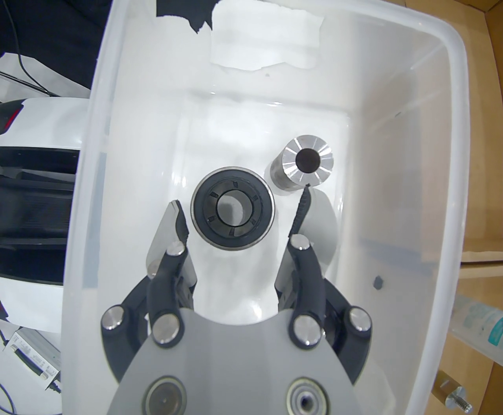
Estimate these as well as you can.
Measure the width of the dark cylindrical bearing located at column 233, row 202 from the image.
A: 452 millimeters
B: 104 millimeters
C: 217 millimeters
D: 50 millimeters
D
